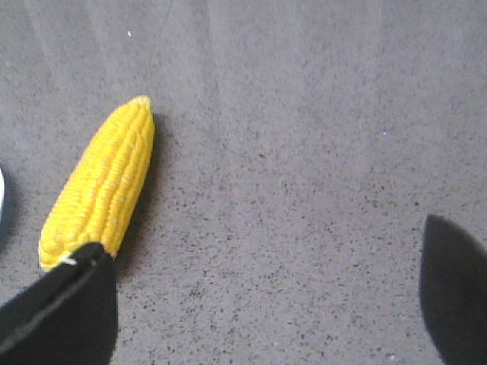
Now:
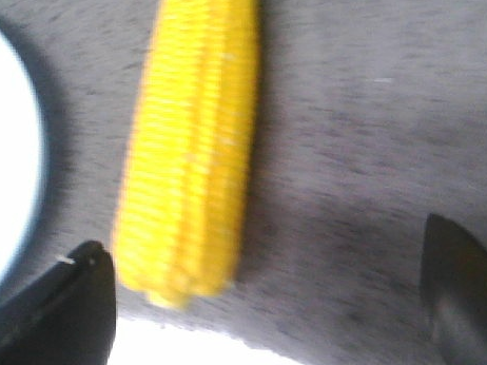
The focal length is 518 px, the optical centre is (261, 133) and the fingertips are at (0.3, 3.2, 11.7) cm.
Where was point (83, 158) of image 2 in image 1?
[24, 227]
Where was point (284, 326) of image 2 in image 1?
[145, 304]
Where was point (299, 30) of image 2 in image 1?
[179, 158]
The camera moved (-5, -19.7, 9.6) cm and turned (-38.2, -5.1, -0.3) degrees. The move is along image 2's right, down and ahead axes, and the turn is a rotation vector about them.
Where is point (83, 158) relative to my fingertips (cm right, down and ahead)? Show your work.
Match in image 1: (24, 227)
Lens distortion: small
Without the rotation = (24, 227) rotated by (38.2, 5.1, 0.3) degrees = (57, -140)
Shift in y = -140 - 158 = -298 px
Pixels from centre = -140 - 133 = -273 px
Depth = (focal length * move down - pixels from centre * move ahead) / shift = (518 * (-19.7) - (-273) * 9.6) / (-298) = (-10204.6 - (-2620.8)) / (-298) = -7583.8 / (-298) = 25.4 cm
Right of the camera = (x - centre x) * depth / focal length = (83 - 261) * 25.4 / 518 = -8.7 cm
Down from the camera = (y - centre y) * depth / focal length = (158 - 133) * 25.4 / 518 = 1.2 cm
From the fingertips = (right, down, depth) - fingertips = (-8.7, 1.2, 25.4) - (0.3, 3.2, 11.7) = (-9.0, -2.0, 13.7) cm
Would the fingertips close on that exact spot? no
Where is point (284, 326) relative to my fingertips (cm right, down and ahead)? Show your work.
Match in image 1: (145, 304)
Lens distortion: small
Without the rotation = (145, 304) rotated by (38.2, 5.1, 0.3) degrees = (193, -55)
Shift in y = -55 - 326 = -381 px
Pixels from centre = -55 - 133 = -188 px
Depth = (focal length * move down - pixels from centre * move ahead) / shift = (518 * (-19.7) - (-188) * 9.6) / (-381) = (-10204.6 - (-1804.8)) / (-381) = -8399.8 / (-381) = 22.0 cm
Right of the camera = (x - centre x) * depth / focal length = (284 - 261) * 22.0 / 518 = 1.0 cm
Down from the camera = (y - centre y) * depth / focal length = (326 - 133) * 22.0 / 518 = 8.2 cm
From the fingertips = (right, down, depth) - fingertips = (1.0, 8.2, 22.0) - (0.3, 3.2, 11.7) = (0.7, 5.0, 10.3) cm
Would the fingertips close on that exact spot? no
